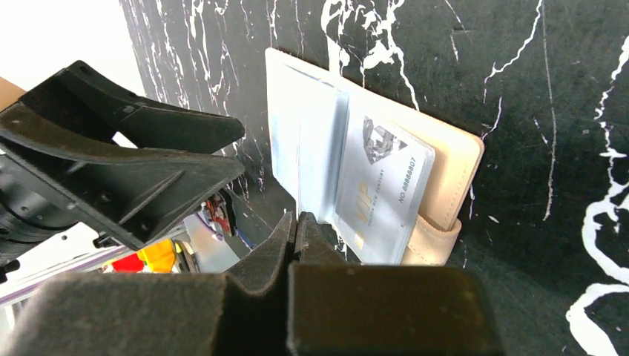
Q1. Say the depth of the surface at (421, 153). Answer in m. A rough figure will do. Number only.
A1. 0.13

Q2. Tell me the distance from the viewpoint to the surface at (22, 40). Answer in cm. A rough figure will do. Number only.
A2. 52

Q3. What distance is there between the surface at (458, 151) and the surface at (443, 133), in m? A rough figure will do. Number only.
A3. 0.01

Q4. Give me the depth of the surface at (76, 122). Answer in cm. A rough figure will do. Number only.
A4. 20

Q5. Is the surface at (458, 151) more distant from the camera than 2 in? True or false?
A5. true

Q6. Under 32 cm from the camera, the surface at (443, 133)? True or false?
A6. true

